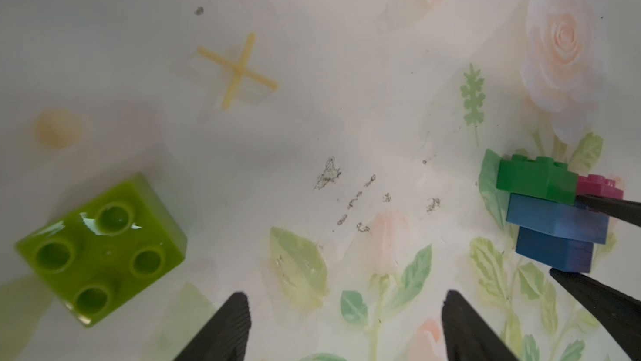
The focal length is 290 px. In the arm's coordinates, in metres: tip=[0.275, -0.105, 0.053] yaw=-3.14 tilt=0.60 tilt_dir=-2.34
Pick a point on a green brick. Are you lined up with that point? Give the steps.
Green brick: at (115, 243)
Spot straight below the gripper: (304, 251)
Error right in the image ≈ -0.067 m
Error up in the image ≈ 0.022 m
Image right, in the arm's axes = (cos(yaw), sin(yaw)) = (cos(-3.14), sin(-3.14)) = (-1.000, -0.002)
Image up, in the arm's axes = (-sin(yaw), cos(yaw)) = (0.002, -1.000)
Move = error right × image right + error up × image up = -0.067 × (-1.000, -0.002) + 0.022 × (0.002, -1.000) = (0.067, -0.022) m
Goal = tip + move = (0.275, -0.105) + (0.067, -0.022) = (0.342, -0.127) m
Length of the move = √(0.067² + (-0.022)²) = 0.071 m
Lined up (within 0.02 m)? 0.071 ≥ 0.02, so no
